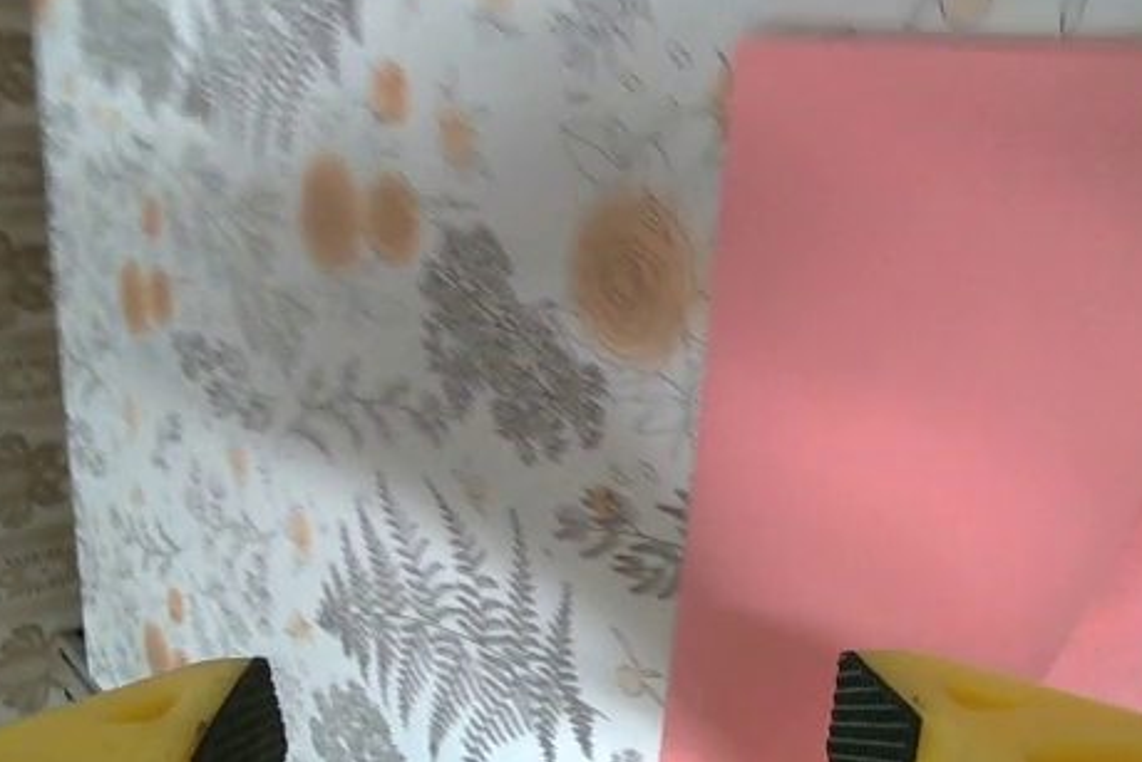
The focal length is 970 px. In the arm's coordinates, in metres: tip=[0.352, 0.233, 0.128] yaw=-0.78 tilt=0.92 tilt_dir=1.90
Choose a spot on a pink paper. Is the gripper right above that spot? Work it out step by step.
Pink paper: pixel (989, 266)
Where the gripper would land: (1050, 492)
Error right in the image ≈ -0.010 m
Error up in the image ≈ 0.039 m
Image right, in the arm's axes = (cos(yaw), sin(yaw)) = (cos(-0.78), sin(-0.78)) = (0.711, -0.703)
Image up, in the arm's axes = (-sin(yaw), cos(yaw)) = (0.703, 0.711)
Move = error right * image right + error up * image up = -0.010 * (0.711, -0.703) + 0.039 * (0.703, 0.711) = (0.020, 0.035) m
Goal = tip + move = (0.352, 0.233) + (0.020, 0.035) = (0.372, 0.268) m
Length of the move = sqrt(0.020^2 + 0.035^2) = 0.040 m
Lined up (within 0.02 m)? 0.040 >= 0.02, so no
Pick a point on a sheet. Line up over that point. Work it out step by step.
Sheet: pixel (398, 6)
Where the gripper would land: (1050, 492)
Error right in the image ≈ -0.192 m
Error up in the image ≈ 0.120 m
Image right, in the arm's axes = (cos(yaw), sin(yaw)) = (cos(-0.78), sin(-0.78)) = (0.711, -0.703)
Image up, in the arm's axes = (-sin(yaw), cos(yaw)) = (0.703, 0.711)
Move = error right * image right + error up * image up = -0.192 * (0.711, -0.703) + 0.120 * (0.703, 0.711) = (-0.052, 0.220) m
Goal = tip + move = (0.352, 0.233) + (-0.052, 0.220) = (0.300, 0.453) m
Length of the move = sqrt((-0.052)^2 + 0.220^2) = 0.226 m
Lined up already (within 0.02 m)? 0.226 >= 0.02, so no
